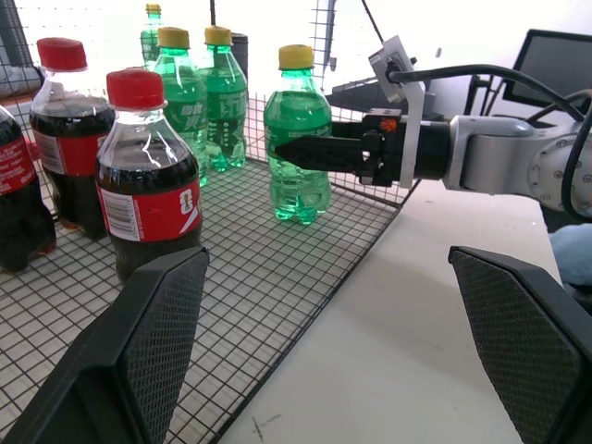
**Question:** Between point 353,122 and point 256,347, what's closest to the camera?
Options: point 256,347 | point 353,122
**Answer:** point 256,347

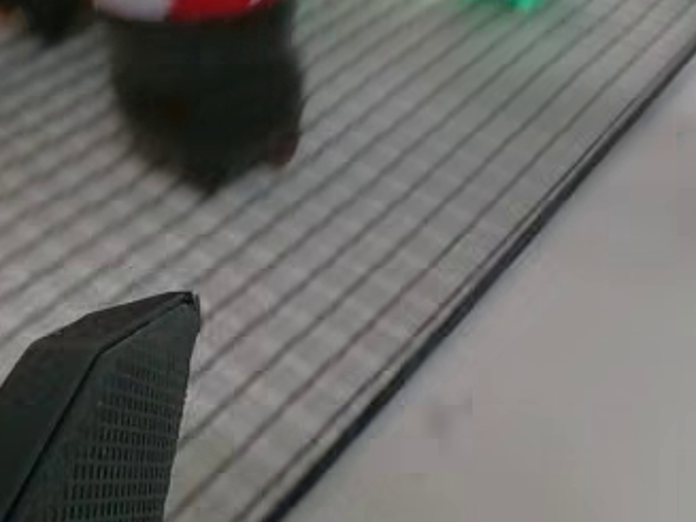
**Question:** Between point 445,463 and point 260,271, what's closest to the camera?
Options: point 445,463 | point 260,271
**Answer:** point 445,463

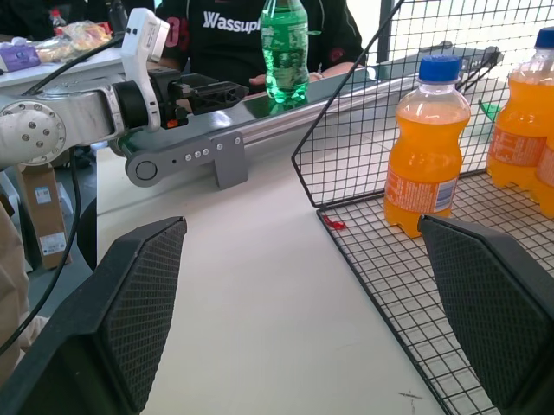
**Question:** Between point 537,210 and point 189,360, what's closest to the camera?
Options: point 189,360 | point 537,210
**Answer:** point 189,360

